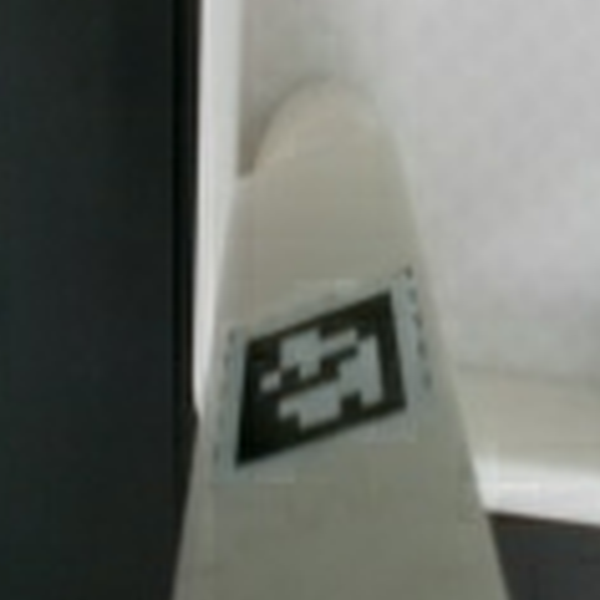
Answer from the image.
Along the viewing direction, how far away is the point at <465, 368>?
1. 30.0 cm
2. 18.3 cm
2.
What distance separates the point at <27, 129> from the camera?
1. 17.4 cm
2. 37.3 cm
3. 8.1 cm
1.
How much farther away does the point at <73, 546> sit than the point at <531, 505>?
1. 3.7 cm
2. 2.5 cm
1.
Which of the two, the point at <368, 251> or the point at <327, 48>, is further from the camera?
1. the point at <368, 251>
2. the point at <327, 48>
2.
